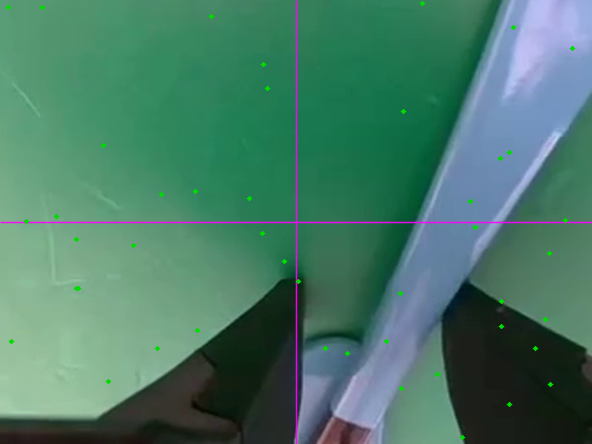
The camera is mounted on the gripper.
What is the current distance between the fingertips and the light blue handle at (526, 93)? 0.047m
